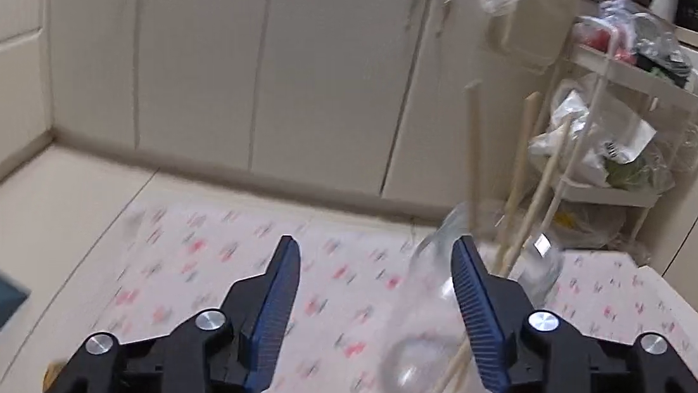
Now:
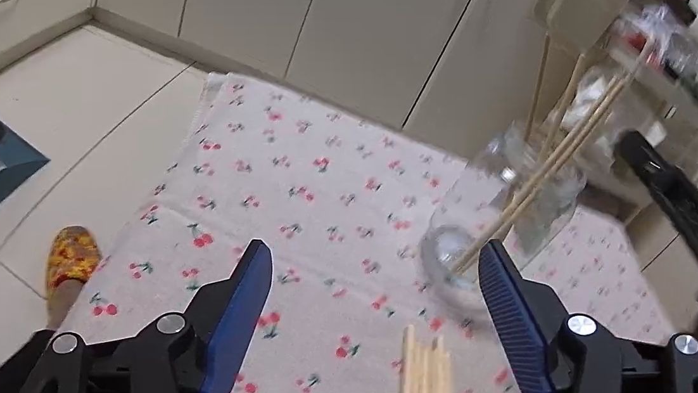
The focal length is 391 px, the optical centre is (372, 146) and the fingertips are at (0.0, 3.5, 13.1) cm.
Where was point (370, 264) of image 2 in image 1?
out of view
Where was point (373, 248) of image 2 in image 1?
[320, 386]
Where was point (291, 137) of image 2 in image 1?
[215, 269]
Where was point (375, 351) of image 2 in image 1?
out of view
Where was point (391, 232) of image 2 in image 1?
[341, 361]
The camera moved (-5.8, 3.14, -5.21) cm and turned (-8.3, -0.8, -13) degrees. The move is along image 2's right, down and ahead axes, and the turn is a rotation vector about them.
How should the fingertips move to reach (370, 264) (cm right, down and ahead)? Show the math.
In image 1: out of view, so can't triangulate
Depth by eye ≈ 26.2 cm
Right of the camera ≈ -0.1 cm
Down from the camera ≈ 8.1 cm
Offset = (right, down, depth) - fingertips = (-0.1, 8.1, 26.2) - (0.0, 3.5, 13.1) = (-0.1, 4.6, 13.1) cm
Would closing now pinch that exact spot? no
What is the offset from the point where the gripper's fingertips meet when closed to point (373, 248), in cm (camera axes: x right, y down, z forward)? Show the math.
In image 1: (320, 386)
Lens distortion: too large to triangulate
Depth by eye ≈ 27.5 cm
Right of the camera = (x - centre x) × depth / focal length = (373 - 372) × 27.5 / 391 = 0.1 cm
Down from the camera = (y - centre y) × depth / focal length = (248 - 146) × 27.5 / 391 = 7.2 cm
Offset = (right, down, depth) - fingertips = (0.1, 7.2, 27.5) - (0.0, 3.5, 13.1) = (0.1, 3.7, 14.4) cm
Would closing now pinch that exact spot? no
